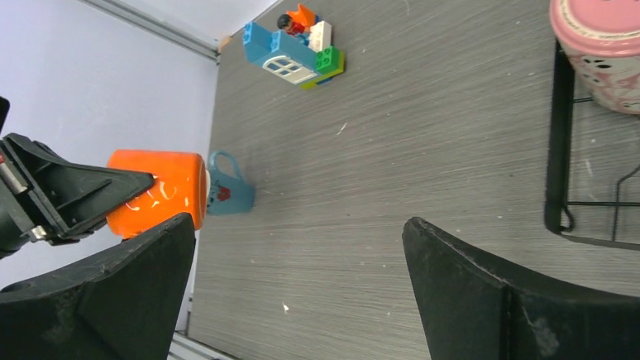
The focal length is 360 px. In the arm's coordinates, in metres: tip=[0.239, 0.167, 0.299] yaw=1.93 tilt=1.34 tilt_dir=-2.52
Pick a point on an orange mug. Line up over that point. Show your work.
Orange mug: pixel (176, 195)
Spot straight below the gripper: (528, 269)
Error right in the picture ≈ -0.210 m
Error up in the picture ≈ 0.068 m
Picture right, in the arm's axes = (cos(yaw), sin(yaw)) = (cos(1.93), sin(1.93)) = (-0.352, 0.936)
Picture up, in the arm's axes = (-sin(yaw), cos(yaw)) = (-0.936, -0.352)
Move = error right * picture right + error up * picture up = -0.210 * (-0.352, 0.936) + 0.068 * (-0.936, -0.352) = (0.010, -0.220) m
Goal = tip + move = (0.239, 0.167) + (0.010, -0.220) = (0.249, -0.053) m
Length of the move = sqrt(0.010^2 + (-0.220)^2) = 0.220 m
Lined up before the move (within 0.02 m)? 0.220 >= 0.02, so no
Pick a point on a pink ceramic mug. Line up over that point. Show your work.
Pink ceramic mug: pixel (604, 9)
Spot straight below the gripper: (528, 269)
Error right in the picture ≈ 0.110 m
Error up in the picture ≈ 0.130 m
Picture right, in the arm's axes = (cos(yaw), sin(yaw)) = (cos(1.93), sin(1.93)) = (-0.352, 0.936)
Picture up, in the arm's axes = (-sin(yaw), cos(yaw)) = (-0.936, -0.352)
Move = error right * picture right + error up * picture up = 0.110 * (-0.352, 0.936) + 0.130 * (-0.936, -0.352) = (-0.160, 0.057) m
Goal = tip + move = (0.239, 0.167) + (-0.160, 0.057) = (0.079, 0.224) m
Length of the move = sqrt((-0.160)^2 + 0.057^2) = 0.170 m
Lined up before the move (within 0.02 m)? 0.170 >= 0.02, so no
